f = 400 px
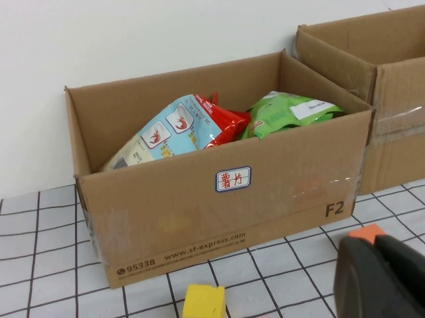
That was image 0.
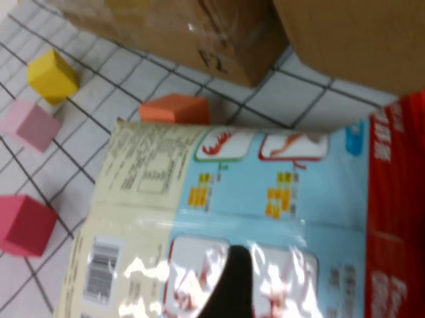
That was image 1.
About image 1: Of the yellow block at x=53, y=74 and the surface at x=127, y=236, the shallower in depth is the surface at x=127, y=236.
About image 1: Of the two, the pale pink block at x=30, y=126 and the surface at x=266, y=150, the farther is the pale pink block at x=30, y=126.
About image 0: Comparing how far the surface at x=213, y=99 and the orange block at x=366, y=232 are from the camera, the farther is the surface at x=213, y=99.
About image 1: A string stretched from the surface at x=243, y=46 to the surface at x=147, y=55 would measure 131 millimetres.
